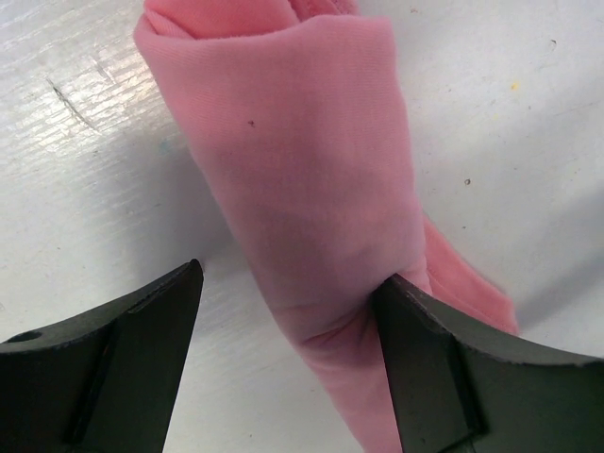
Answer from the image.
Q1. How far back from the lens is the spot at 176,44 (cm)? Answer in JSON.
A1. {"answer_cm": 11.0}

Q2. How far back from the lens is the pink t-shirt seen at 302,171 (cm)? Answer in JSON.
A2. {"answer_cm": 12.3}

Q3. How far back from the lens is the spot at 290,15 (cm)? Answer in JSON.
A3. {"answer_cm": 11.8}

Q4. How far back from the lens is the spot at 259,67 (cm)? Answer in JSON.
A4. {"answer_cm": 11.2}

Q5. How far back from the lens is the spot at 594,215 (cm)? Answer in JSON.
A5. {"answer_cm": 19.0}

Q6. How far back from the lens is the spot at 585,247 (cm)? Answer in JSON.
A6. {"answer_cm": 19.8}

